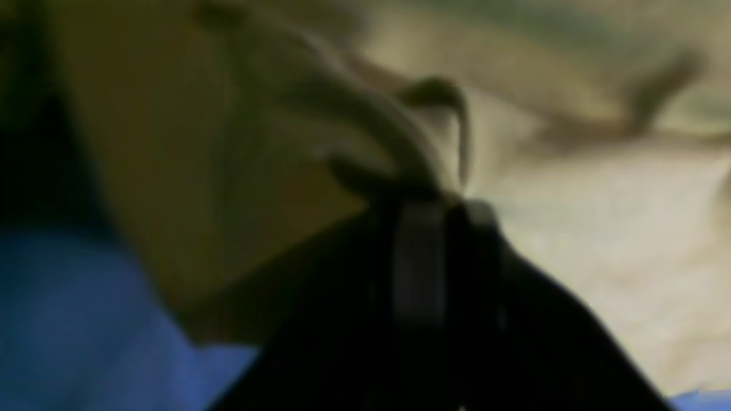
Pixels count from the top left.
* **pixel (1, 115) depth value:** 7.8 inches
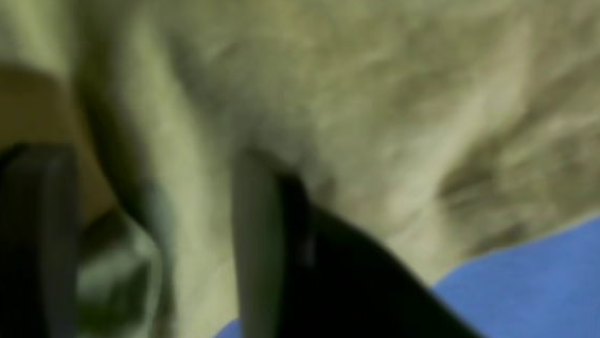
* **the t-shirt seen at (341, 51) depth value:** 5.7 inches
